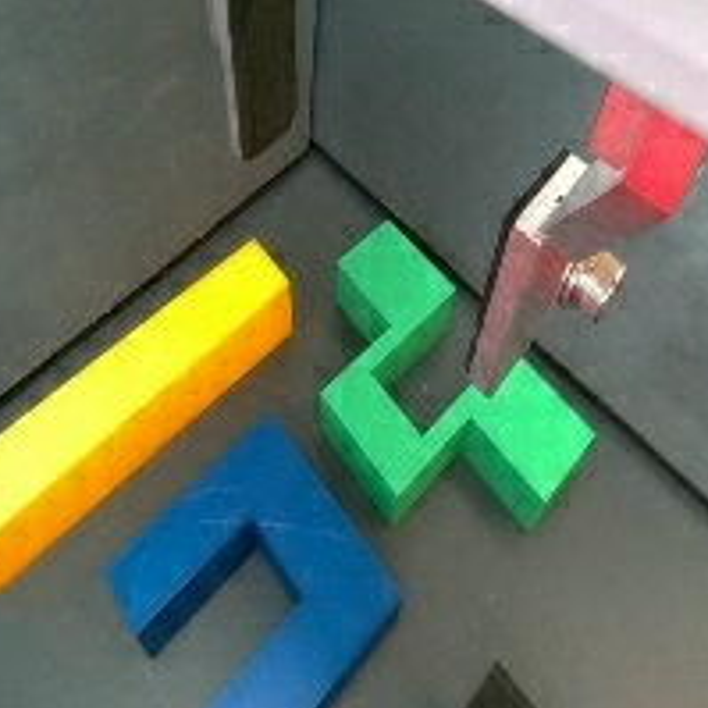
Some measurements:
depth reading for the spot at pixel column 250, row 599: 283 millimeters.
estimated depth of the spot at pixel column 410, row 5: 395 millimeters.
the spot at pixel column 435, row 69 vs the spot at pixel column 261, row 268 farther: The spot at pixel column 435, row 69.
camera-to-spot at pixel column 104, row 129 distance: 343 millimeters.
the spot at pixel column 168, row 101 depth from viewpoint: 366 millimeters.
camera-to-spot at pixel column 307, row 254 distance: 391 millimeters.
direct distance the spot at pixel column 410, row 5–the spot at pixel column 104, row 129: 220 millimeters.
